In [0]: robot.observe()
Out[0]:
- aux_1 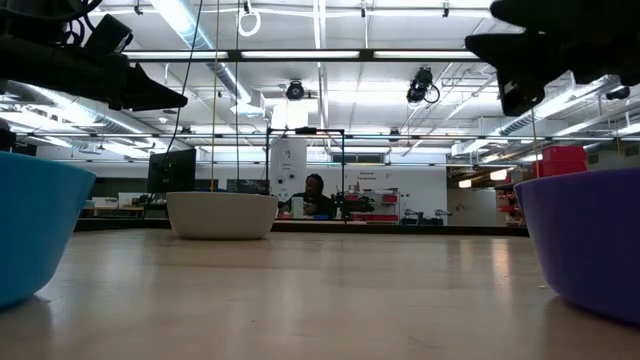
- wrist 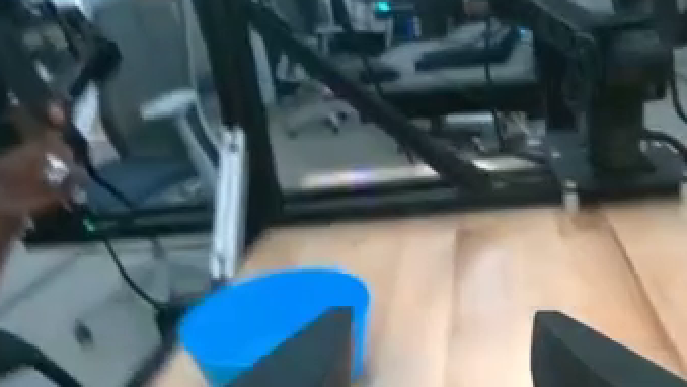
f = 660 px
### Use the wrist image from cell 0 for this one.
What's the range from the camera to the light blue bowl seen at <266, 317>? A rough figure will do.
46 cm

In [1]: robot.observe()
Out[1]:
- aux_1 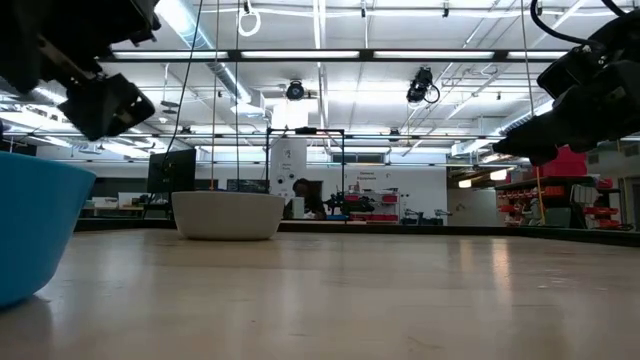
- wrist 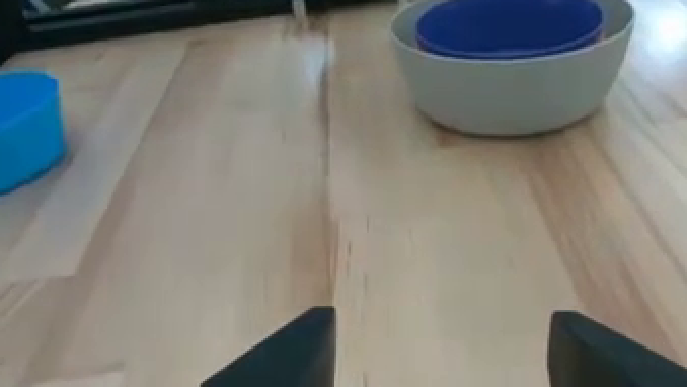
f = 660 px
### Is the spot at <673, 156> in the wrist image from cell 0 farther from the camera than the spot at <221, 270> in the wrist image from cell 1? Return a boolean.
true

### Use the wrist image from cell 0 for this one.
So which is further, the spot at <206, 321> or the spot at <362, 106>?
the spot at <362, 106>

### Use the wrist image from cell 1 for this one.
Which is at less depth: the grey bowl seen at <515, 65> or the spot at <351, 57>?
the grey bowl seen at <515, 65>

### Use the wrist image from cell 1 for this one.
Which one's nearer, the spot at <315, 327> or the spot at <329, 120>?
the spot at <315, 327>

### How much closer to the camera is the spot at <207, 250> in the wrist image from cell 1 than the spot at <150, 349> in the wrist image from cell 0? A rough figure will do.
12 cm

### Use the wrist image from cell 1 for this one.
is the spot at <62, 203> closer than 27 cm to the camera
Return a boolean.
false

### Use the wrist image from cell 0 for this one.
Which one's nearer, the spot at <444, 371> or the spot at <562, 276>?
the spot at <444, 371>

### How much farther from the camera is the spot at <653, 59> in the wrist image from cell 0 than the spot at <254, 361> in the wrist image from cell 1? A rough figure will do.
49 cm

